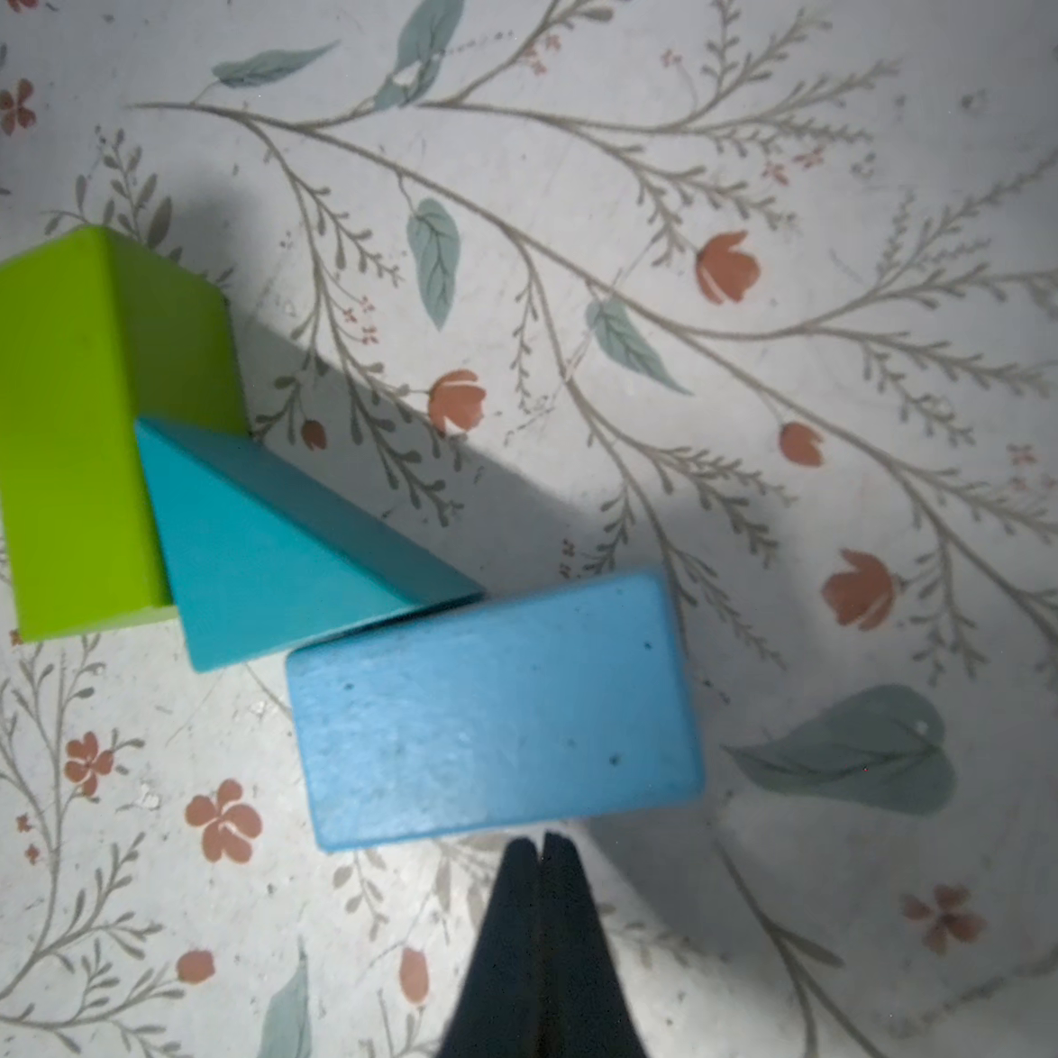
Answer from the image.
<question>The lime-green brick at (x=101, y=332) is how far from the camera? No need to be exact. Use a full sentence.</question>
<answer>Along the camera's viewing axis, the lime-green brick at (x=101, y=332) is 10 centimetres out.</answer>
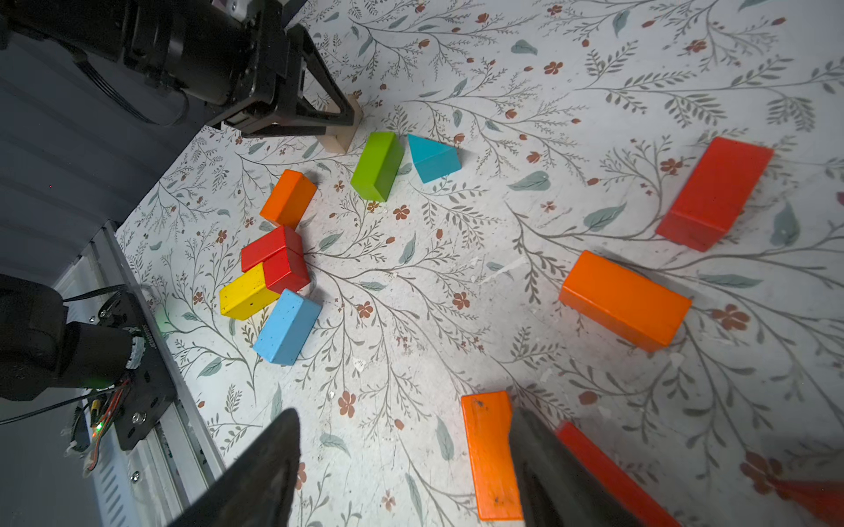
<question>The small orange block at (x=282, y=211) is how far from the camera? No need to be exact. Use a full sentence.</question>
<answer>Along the camera's viewing axis, the small orange block at (x=282, y=211) is 32 centimetres out.</answer>
